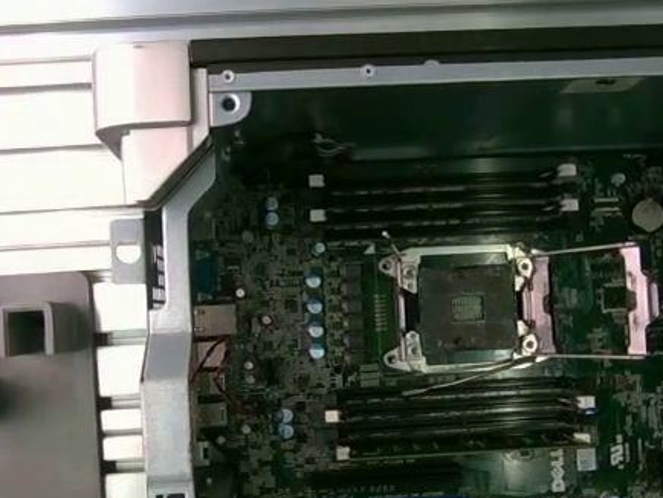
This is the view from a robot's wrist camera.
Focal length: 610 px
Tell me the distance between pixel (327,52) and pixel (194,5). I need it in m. about 0.210 metres
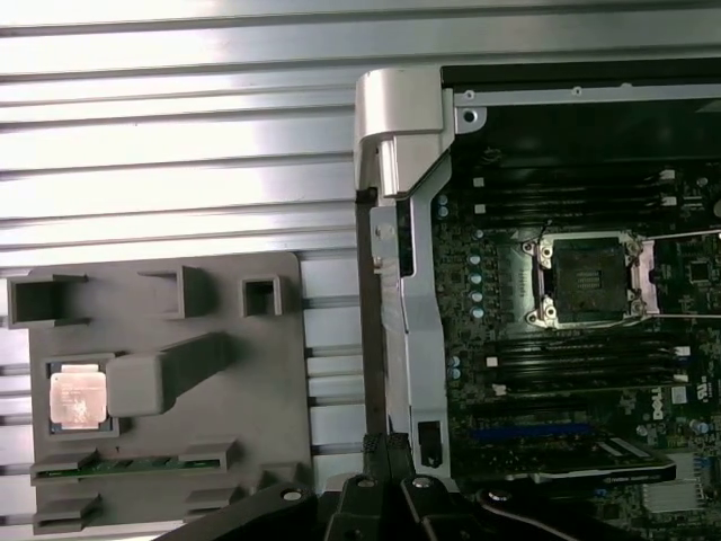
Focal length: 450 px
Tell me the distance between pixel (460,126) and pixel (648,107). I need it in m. about 0.097 metres
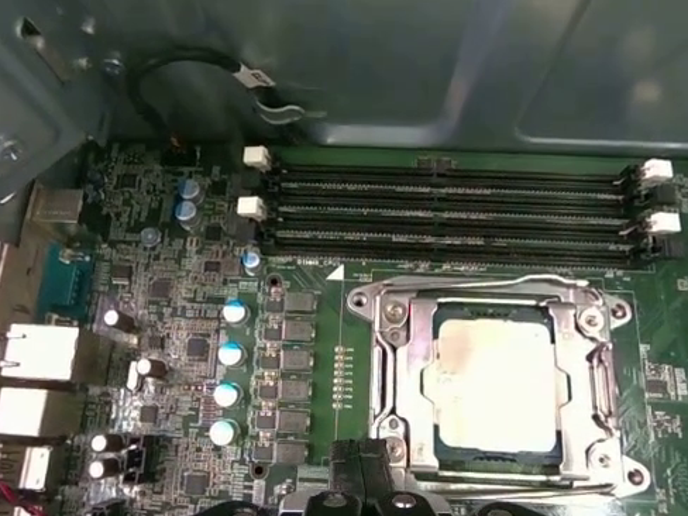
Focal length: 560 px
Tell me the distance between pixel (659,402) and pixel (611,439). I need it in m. about 0.025 metres
